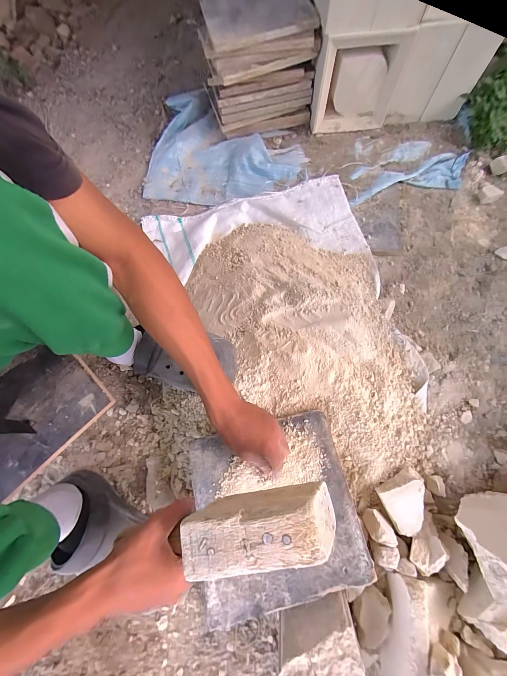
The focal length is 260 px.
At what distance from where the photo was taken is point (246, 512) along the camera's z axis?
246 mm

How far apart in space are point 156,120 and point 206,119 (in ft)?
0.550

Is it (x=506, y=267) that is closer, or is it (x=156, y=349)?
(x=156, y=349)

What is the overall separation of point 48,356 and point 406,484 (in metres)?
0.635

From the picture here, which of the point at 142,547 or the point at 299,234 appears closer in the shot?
the point at 142,547

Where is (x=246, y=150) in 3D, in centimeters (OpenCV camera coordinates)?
(-1.8, -51.9, 70.8)

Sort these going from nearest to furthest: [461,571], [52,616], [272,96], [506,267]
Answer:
1. [52,616]
2. [461,571]
3. [506,267]
4. [272,96]

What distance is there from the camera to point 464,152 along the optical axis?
0.688 meters

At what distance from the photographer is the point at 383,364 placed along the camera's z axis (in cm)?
47.5

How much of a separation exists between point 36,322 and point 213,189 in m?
0.659

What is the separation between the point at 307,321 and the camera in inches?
19.56

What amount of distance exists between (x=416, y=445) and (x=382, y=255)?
1.413 ft

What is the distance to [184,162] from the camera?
2.354ft

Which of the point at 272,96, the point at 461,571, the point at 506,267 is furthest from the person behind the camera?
the point at 272,96

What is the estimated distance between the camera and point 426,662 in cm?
32.3

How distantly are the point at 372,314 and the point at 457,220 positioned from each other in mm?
395

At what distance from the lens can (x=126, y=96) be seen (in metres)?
0.837

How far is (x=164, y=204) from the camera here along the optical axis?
0.703 metres

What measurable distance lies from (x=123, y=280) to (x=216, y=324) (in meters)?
0.265

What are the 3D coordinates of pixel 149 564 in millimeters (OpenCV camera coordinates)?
(-106, 231, 261)

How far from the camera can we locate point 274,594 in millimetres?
362

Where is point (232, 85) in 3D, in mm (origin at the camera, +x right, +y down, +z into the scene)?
(-53, -643, 650)
